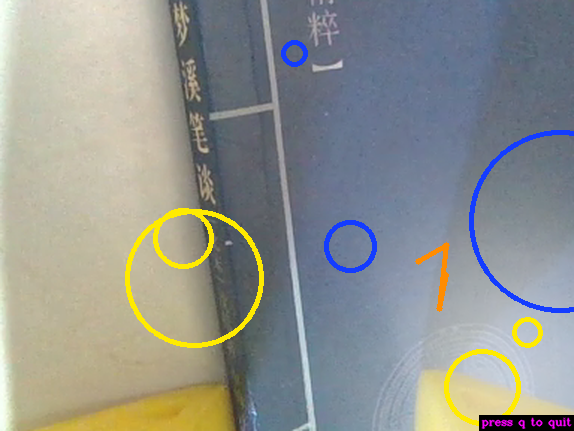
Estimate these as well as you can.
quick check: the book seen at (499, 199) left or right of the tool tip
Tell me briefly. right
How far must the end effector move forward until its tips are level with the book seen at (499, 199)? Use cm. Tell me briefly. I'd say 1.4 cm.
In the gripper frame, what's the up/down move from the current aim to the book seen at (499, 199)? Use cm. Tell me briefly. Moving 2.9 cm up aligns it.
